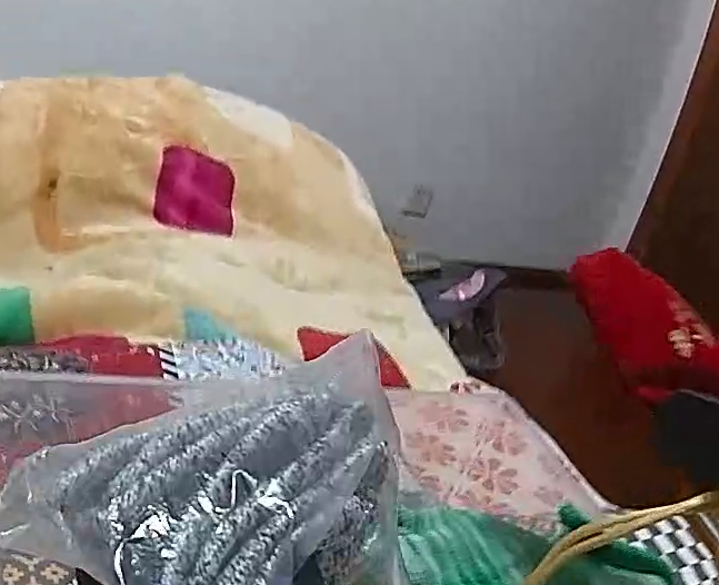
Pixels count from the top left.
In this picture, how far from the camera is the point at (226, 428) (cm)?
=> 12.3 centimeters
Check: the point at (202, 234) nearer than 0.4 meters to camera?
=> no
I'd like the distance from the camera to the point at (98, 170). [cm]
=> 60.0 centimeters
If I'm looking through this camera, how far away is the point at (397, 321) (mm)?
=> 694 millimeters
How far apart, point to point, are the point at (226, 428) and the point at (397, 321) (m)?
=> 0.574 meters
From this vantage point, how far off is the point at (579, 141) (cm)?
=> 203.1 centimeters
